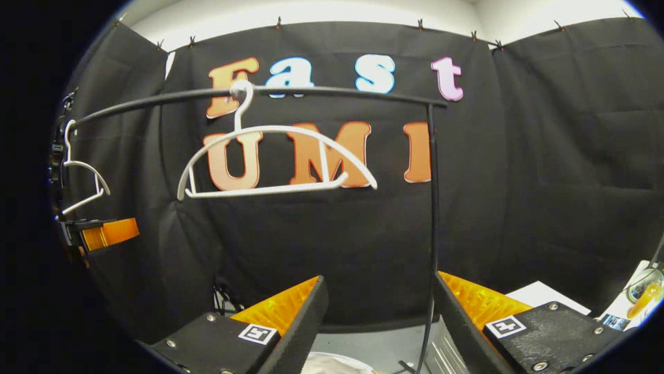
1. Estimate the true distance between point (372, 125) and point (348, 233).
24.1 inches
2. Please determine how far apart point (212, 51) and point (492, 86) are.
69.9 inches
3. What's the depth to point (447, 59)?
37.2 inches
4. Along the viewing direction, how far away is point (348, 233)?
42.6 inches
